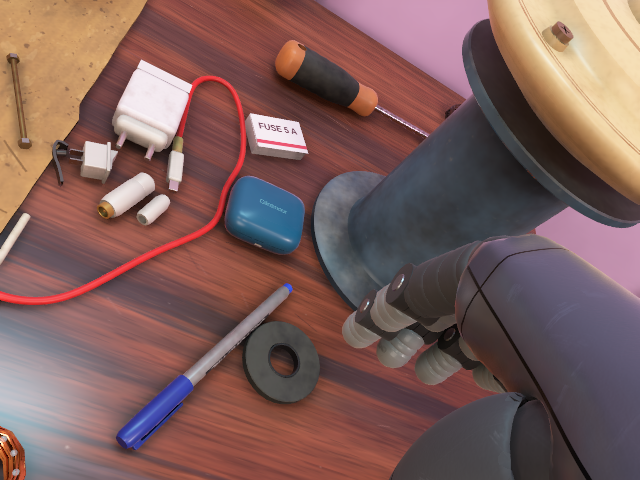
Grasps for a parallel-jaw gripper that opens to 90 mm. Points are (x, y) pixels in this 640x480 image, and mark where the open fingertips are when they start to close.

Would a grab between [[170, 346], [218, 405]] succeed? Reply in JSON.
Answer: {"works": true}

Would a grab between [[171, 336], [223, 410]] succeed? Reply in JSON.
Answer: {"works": true}

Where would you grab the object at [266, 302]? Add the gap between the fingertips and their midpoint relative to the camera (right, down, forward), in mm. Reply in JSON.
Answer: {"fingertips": [[235, 310], [315, 403]], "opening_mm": 76, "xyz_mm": [-28, 73, 343]}

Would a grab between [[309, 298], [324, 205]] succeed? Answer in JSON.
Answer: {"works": false, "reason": "misses"}

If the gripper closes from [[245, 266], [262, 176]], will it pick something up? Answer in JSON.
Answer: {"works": true}

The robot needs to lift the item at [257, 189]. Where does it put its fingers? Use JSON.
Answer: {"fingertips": [[210, 199], [307, 240]]}

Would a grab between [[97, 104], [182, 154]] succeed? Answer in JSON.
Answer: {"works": true}

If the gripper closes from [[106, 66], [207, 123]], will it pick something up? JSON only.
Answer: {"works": true}

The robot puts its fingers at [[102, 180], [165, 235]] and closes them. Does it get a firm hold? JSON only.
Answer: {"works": false, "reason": "blocked"}

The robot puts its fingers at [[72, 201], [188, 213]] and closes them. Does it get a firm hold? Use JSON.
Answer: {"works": true}

